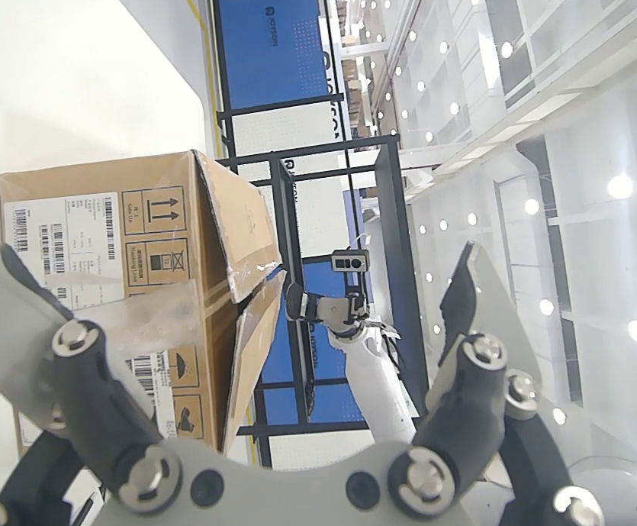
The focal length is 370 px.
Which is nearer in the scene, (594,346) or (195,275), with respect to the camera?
(195,275)

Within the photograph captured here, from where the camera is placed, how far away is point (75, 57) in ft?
1.15

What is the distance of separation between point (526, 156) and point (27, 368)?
18.778ft

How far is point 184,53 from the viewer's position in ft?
8.05

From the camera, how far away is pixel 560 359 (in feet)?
15.67

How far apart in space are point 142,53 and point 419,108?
18.975ft

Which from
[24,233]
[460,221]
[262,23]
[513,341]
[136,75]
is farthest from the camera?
[460,221]

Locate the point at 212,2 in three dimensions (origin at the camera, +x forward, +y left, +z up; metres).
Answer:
(3.171, 1.004, 2.485)

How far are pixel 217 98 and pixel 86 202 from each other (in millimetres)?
3415

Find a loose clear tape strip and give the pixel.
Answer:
(153, 314)

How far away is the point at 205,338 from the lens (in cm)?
25.3

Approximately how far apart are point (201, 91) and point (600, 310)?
14.856ft

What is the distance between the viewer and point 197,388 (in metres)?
0.25

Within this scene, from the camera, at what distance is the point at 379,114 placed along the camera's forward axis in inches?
213.72

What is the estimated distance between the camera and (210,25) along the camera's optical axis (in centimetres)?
316.4

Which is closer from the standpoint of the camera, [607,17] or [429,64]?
[607,17]

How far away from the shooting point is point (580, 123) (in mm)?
3946

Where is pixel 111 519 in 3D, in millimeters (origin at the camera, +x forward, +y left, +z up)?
(58, 34, -42)
